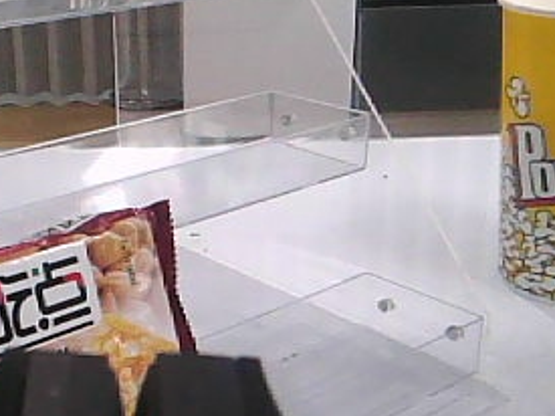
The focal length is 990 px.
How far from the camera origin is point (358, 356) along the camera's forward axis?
22.18 inches

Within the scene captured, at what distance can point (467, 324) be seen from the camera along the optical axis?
547 millimetres

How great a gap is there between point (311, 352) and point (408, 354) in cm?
5.3

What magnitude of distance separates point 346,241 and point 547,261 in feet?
0.493

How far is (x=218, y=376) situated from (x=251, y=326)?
488 mm

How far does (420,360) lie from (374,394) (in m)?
0.048

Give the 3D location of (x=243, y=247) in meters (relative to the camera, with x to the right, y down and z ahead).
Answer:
(-0.025, 0.028, 0.713)

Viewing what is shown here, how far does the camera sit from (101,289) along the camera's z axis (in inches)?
15.31

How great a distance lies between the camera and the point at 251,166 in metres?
0.494

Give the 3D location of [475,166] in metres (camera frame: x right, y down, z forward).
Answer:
(0.167, -0.036, 0.887)

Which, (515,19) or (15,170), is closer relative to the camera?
(515,19)

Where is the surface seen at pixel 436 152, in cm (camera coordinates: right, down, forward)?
(14.1, -5.0, 92.4)

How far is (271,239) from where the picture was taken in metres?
0.726

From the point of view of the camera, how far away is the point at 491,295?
25.35 inches

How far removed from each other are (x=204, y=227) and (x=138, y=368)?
0.350 meters

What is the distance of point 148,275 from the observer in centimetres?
40.6

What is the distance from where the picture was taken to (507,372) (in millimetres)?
553

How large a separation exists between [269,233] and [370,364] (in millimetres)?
202

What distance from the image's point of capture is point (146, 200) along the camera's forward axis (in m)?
0.439
